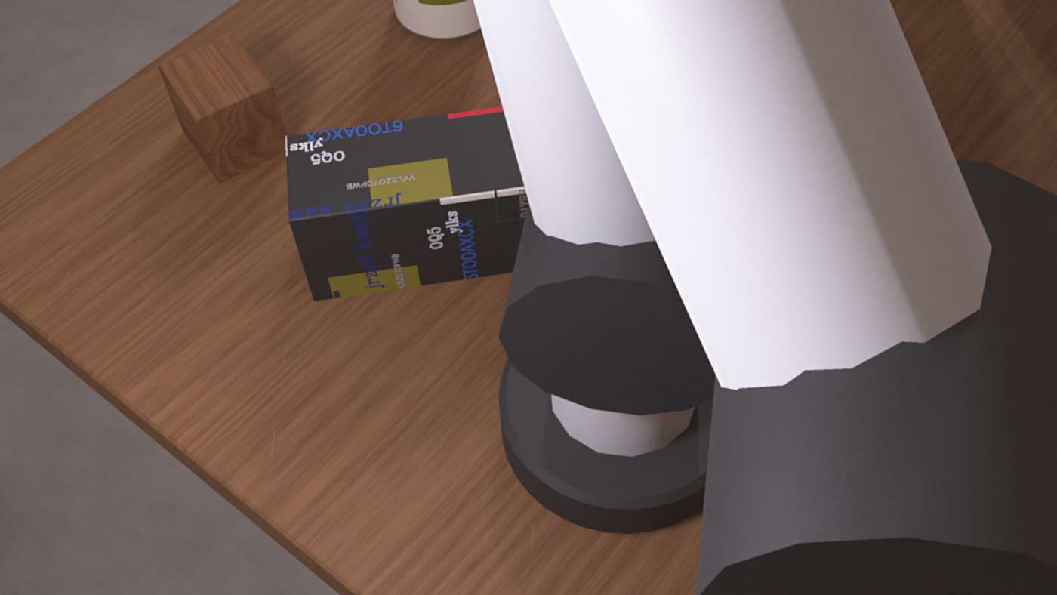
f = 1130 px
What distance is the spot at (808,337) from the camera at?
A. 25.2 centimeters B. 53.9 centimeters
A.
Depth of the spot at (942,467) from the viewer?
A. 22.9 centimeters B. 9.1 centimeters C. 14.5 centimeters
A.
Estimate the distance between the camera and the spot at (386,118).
A. 136.1 centimeters B. 251.3 centimeters C. 73.7 centimeters D. 39.9 centimeters
C.
depth check: the spot at (917,225) vs the box near (405,202), which is farther
A. the box near (405,202) B. the spot at (917,225)
A.
What distance separates the block near (226,107) from the camera?
A. 66.8 centimeters B. 32.6 centimeters
A.
Roughly how far is the spot at (953,544) from the block near (226,107) in the actual scene?
A. 54.4 centimeters B. 29.6 centimeters
A.
